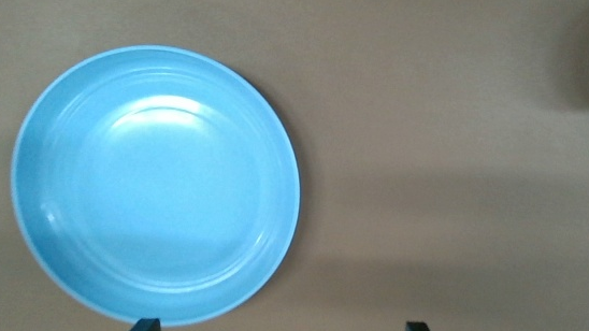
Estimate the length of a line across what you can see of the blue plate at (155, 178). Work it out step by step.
Actual size: about 19.7 cm
Opposite edges: (12, 185), (298, 185)
Size in the image = 298 - 12 = 286 px
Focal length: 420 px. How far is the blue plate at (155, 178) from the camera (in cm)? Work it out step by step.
Depth = focal length * actual size / size in the image = 420 * 19.7 / 286 = 28.9 cm
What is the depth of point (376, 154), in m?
0.309
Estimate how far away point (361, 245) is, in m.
0.319
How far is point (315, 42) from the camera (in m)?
0.297
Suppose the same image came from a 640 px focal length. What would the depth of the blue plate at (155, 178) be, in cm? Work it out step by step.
Depth = focal length * actual size / size in the image = 640 * 19.7 / 286 = 44.1 cm
